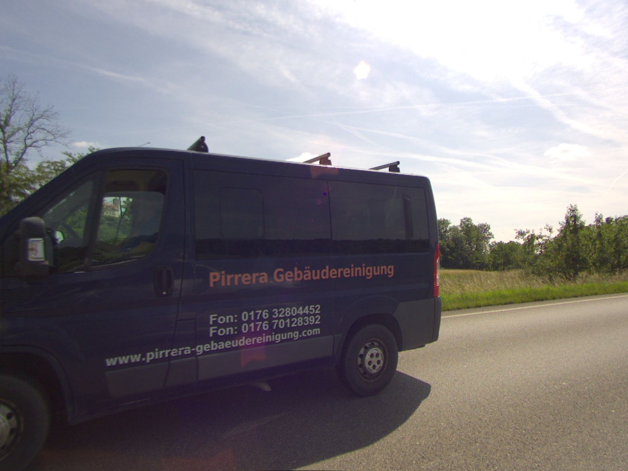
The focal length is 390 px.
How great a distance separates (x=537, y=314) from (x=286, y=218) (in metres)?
7.07

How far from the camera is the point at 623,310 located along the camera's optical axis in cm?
878

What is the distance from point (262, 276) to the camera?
319 cm

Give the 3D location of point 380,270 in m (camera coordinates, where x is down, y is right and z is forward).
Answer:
(0.33, 0.65, 3.83)

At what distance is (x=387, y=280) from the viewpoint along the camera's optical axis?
3.87 m

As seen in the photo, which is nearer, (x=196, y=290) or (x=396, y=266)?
(x=196, y=290)

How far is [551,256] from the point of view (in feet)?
74.5

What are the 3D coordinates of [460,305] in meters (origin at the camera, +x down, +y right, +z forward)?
(0.78, 1.68, 4.46)

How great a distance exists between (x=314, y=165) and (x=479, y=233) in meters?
2.25

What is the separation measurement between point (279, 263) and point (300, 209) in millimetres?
491

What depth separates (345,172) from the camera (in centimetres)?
369

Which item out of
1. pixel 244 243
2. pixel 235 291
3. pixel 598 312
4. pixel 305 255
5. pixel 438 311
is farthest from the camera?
pixel 598 312

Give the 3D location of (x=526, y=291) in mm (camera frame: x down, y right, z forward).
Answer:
(1531, 5997, 11070)

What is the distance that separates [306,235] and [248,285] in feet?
2.25

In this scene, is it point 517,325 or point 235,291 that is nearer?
point 235,291

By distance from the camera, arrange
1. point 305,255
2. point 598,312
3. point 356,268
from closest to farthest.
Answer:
point 305,255, point 356,268, point 598,312

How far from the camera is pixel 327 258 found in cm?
345

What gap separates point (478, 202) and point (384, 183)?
1462 millimetres

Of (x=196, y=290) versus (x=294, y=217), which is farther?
(x=294, y=217)

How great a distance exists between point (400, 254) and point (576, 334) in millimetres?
4388

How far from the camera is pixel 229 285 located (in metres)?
3.03

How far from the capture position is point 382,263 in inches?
150

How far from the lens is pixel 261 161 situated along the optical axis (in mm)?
3256
